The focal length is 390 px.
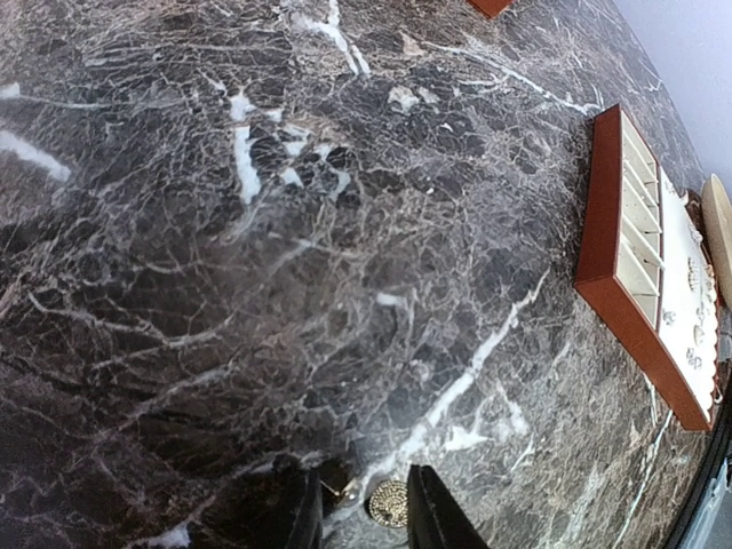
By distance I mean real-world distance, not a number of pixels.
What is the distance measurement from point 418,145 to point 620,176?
0.130m

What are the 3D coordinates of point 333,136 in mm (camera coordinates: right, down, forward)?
(-8, -47, 127)

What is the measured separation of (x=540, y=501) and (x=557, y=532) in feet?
0.085

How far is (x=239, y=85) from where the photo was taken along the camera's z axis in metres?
0.116

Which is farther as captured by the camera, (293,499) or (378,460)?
(378,460)

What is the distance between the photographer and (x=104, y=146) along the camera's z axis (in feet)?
0.303

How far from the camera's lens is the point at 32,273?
0.254 ft

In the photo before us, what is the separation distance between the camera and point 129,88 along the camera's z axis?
9.8cm

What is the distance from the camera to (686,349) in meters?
0.191

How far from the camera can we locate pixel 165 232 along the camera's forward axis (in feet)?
0.317

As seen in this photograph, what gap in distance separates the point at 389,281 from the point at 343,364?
30 millimetres

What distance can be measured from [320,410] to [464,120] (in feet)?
0.437

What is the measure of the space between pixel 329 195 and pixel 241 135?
0.110ft

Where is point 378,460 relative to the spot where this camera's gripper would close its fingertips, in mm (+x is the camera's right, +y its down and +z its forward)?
(4, 1, 17)

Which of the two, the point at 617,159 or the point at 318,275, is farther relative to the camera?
the point at 617,159

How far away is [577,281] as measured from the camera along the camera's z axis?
0.170 m

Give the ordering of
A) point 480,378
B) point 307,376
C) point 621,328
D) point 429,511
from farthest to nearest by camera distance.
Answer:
point 621,328 > point 480,378 > point 307,376 > point 429,511

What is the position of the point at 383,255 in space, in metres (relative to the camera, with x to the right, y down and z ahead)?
(0.009, -0.007, 0.126)

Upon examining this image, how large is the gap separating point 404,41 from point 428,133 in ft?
0.168

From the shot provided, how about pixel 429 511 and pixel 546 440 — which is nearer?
pixel 429 511

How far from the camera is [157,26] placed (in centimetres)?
10.6

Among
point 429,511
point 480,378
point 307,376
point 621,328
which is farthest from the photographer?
point 621,328

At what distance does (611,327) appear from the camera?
0.180m

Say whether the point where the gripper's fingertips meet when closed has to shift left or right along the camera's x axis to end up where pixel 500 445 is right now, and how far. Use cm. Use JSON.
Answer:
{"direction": "right", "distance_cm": 5.2}

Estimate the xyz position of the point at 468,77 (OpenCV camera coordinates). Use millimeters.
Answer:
(55, -98, 171)

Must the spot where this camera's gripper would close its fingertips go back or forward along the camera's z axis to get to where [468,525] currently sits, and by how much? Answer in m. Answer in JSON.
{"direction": "back", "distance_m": 0.027}

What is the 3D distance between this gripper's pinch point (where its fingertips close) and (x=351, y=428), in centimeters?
1.9
